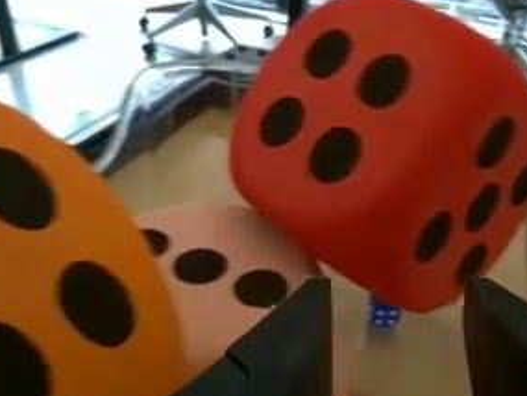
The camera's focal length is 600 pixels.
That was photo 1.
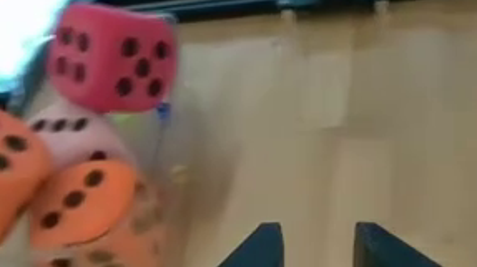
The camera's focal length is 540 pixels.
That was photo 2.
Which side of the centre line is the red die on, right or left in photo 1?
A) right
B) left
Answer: A)
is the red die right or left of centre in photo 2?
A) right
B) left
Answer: B)
